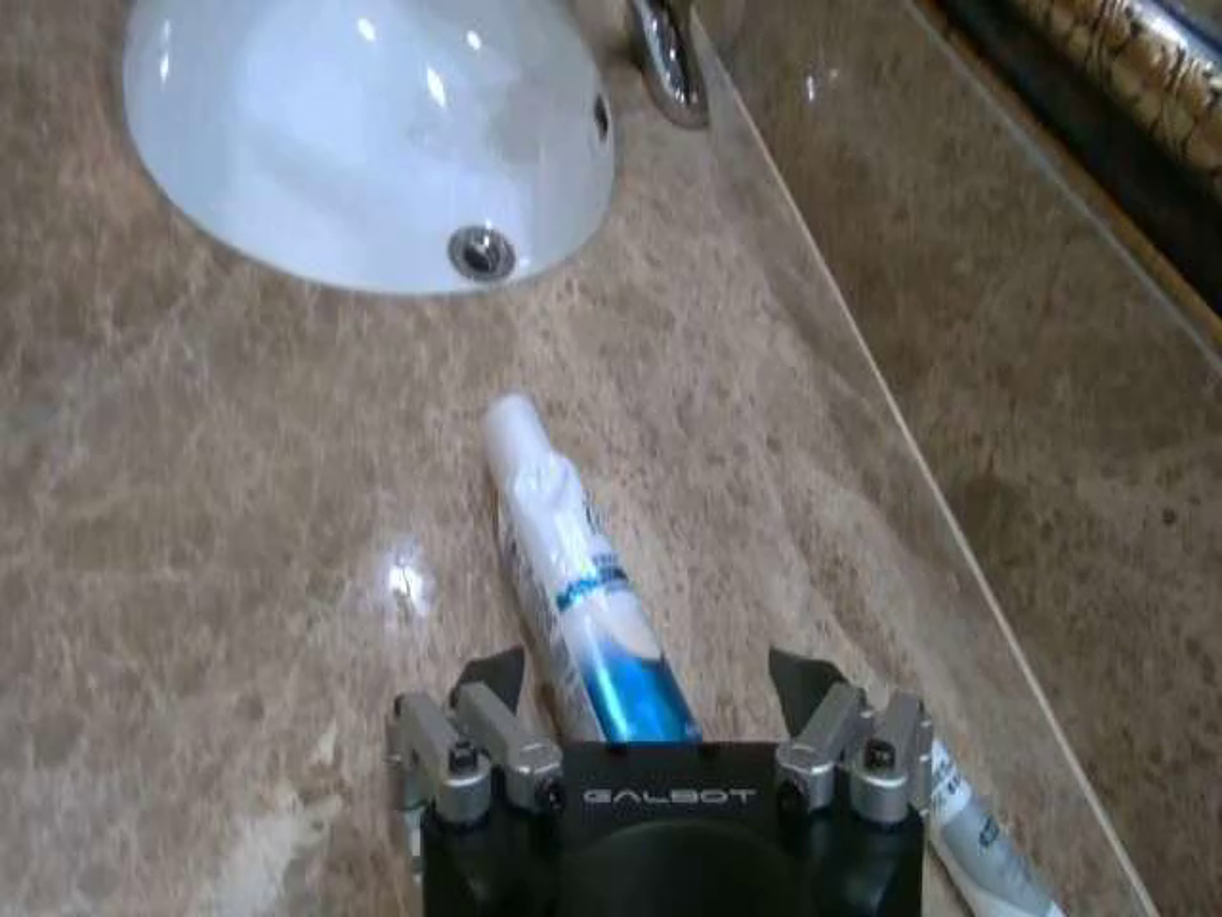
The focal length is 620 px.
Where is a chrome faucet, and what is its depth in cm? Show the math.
Location: (659, 58)
Edge pixels: (643, 70), (695, 58)
Span in the image = √((695 - 643)² + (70 - 58)²) = 53 px
Physical span ≈ 4.2 cm
Depth = focal length × physical span / span in the image = 620 × 4.2 / 53 = 49.1 cm
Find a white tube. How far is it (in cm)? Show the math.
Location: (571, 572)
Edge pixels: (518, 605), (619, 559)
Span in the image = √((619 - 518)² + (605 - 559)²) = 111 px
Physical span ≈ 4.0 cm
Depth = focal length × physical span / span in the image = 620 × 4.0 / 111 = 22.3 cm
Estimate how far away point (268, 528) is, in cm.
24.2
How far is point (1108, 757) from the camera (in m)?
0.270
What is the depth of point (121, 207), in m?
0.303
